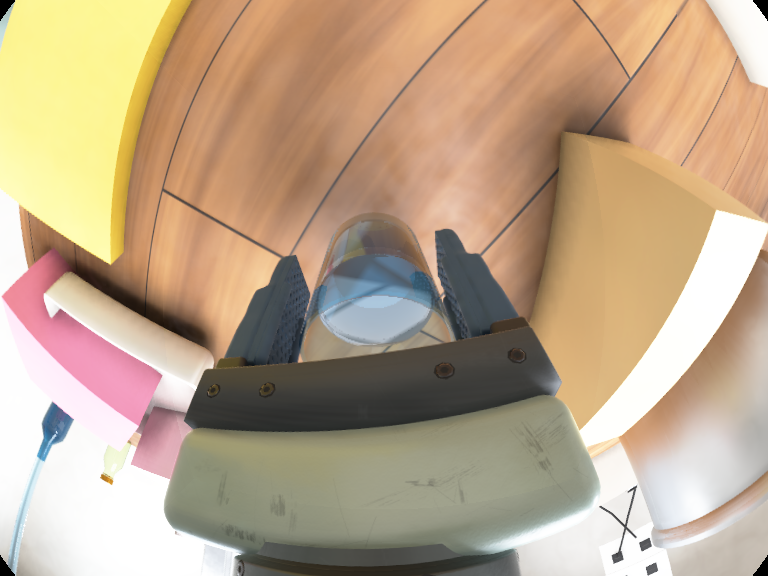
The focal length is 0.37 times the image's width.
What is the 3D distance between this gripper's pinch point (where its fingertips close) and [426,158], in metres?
0.080

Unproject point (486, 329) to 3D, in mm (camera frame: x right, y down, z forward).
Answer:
(31, 13, 82)

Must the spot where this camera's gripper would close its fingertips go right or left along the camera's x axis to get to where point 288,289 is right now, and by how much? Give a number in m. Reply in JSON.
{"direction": "left", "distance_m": 0.035}

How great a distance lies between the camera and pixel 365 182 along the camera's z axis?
0.573ft

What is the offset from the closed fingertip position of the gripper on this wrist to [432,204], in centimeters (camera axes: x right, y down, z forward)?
(4.2, -4.4, 3.3)

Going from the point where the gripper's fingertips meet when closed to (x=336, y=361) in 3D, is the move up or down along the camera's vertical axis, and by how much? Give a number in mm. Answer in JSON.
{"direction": "down", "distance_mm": 31}

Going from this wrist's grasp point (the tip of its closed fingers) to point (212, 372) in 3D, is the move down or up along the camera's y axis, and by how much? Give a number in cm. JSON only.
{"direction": "down", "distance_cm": 3.8}

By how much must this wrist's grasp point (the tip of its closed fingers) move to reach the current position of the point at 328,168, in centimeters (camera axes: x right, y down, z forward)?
(-2.7, -6.4, 1.5)

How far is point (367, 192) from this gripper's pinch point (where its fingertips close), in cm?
5.6

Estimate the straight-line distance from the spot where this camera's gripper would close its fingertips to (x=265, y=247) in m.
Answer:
0.094

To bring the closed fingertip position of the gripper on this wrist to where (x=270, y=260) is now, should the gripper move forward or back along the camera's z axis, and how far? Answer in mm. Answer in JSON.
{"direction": "forward", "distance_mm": 51}

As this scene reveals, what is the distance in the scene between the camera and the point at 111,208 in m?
0.141

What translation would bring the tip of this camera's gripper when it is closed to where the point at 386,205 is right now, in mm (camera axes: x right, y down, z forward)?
(10, -43, 32)

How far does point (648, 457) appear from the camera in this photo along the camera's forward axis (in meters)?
0.314

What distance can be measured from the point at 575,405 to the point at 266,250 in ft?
0.845

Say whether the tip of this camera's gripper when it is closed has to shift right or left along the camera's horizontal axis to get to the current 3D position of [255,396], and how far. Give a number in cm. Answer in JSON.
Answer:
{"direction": "left", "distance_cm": 2.3}

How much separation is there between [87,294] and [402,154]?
316 millimetres

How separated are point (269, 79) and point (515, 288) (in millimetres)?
248

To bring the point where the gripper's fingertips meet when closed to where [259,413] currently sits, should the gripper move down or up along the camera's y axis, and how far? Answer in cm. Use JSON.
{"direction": "down", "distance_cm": 4.3}

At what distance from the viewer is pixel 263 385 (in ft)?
0.210
